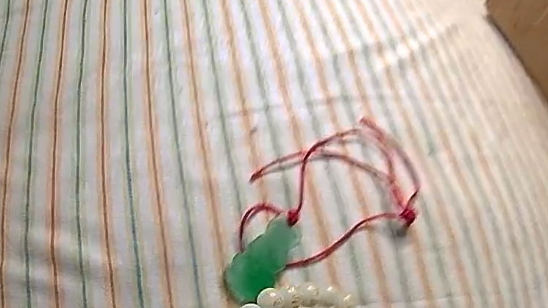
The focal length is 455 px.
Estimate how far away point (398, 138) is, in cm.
18.7
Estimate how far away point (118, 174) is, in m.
0.16
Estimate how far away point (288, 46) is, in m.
0.20
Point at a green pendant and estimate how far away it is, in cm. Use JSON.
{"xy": [261, 261], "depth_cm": 15.2}
